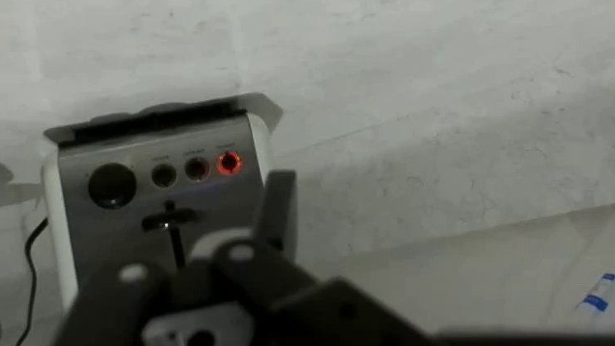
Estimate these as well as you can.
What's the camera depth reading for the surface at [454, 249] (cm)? roughly 71.8 centimeters
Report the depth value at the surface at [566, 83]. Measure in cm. roughly 62.6 centimeters
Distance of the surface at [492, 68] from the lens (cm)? roughly 53.9 centimeters
